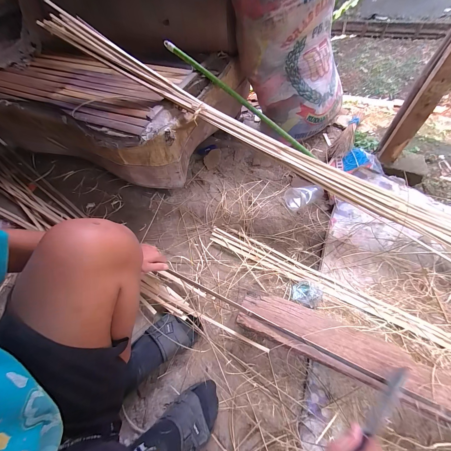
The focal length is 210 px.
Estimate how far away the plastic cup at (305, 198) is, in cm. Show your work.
Opposite edges: (285, 205), (321, 188)
Real size ~ 16.6 cm
Apparent size = sqrt((321 - 285)**2 + (205 - 188)**2) = 40 px
Depth = focal length * real size / apparent size = 210 * 16.6 / 40 = 87.2 cm
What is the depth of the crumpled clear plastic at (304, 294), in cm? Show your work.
Opposite edges: (291, 294), (322, 294)
Real size ~ 9.9 cm
Apparent size = 322 - 291 = 31 px
Depth = focal length * real size / apparent size = 210 * 9.9 / 31 = 67.1 cm
